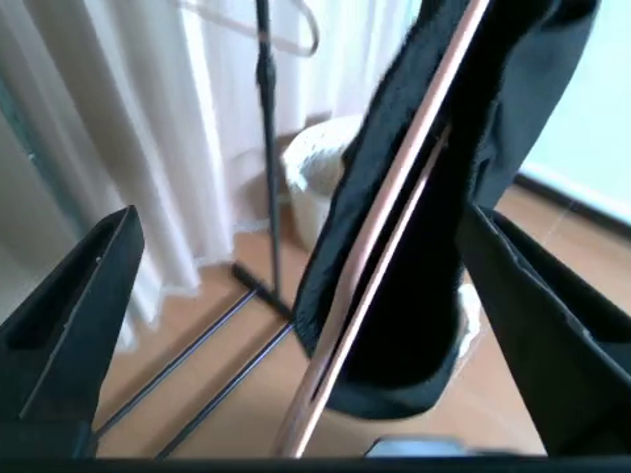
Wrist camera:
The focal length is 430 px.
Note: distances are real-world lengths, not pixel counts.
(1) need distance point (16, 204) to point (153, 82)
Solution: I get 0.364 m.
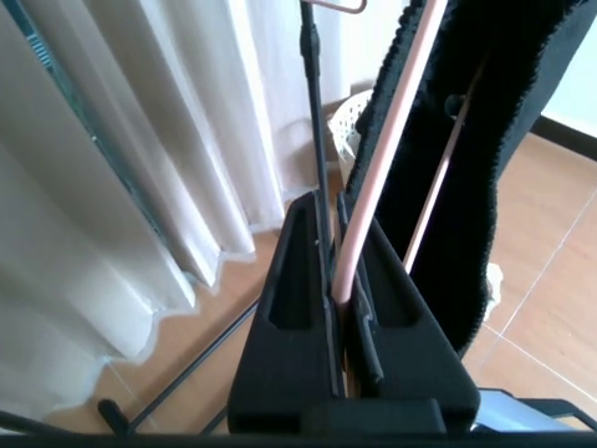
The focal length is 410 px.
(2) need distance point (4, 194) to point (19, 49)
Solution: I get 0.285 m.
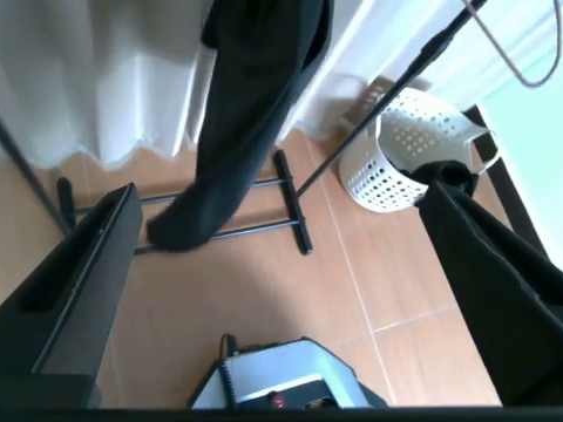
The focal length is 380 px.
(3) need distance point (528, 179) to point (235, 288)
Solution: I get 1.323 m.
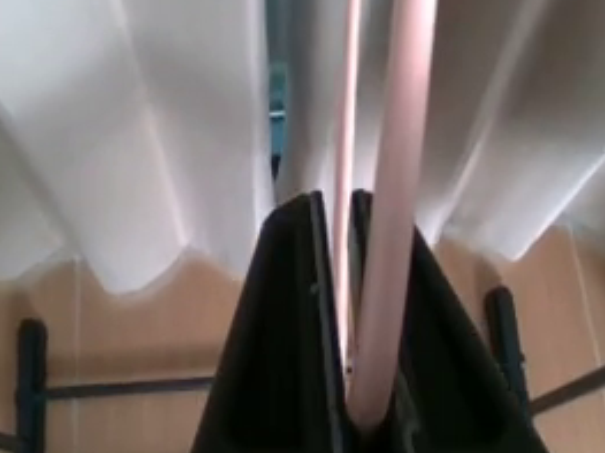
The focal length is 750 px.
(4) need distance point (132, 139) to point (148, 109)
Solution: I get 0.047 m.
